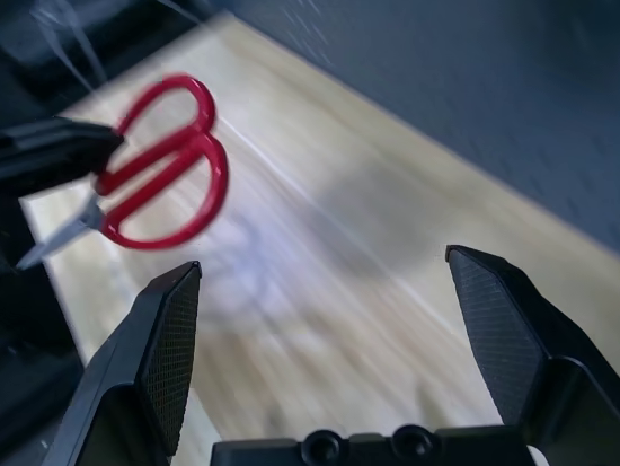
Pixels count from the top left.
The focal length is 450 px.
| sensor-to-point (476, 116) distance (centimeters) | 26.2 |
| point (21, 337) minus point (326, 72) depth (centimeters) | 42.9 |
| true distance point (326, 72) to point (289, 463) (centimeters) | 36.2 |
| point (289, 463) or point (55, 44) farther away | point (55, 44) |
| measured distance point (299, 465) to point (592, 107) (centimeters) | 20.5 |
| depth at point (299, 465) (centimeters) | 6.0 |
| distance between point (476, 116) and point (55, 44) (centimeters) | 64.6 |
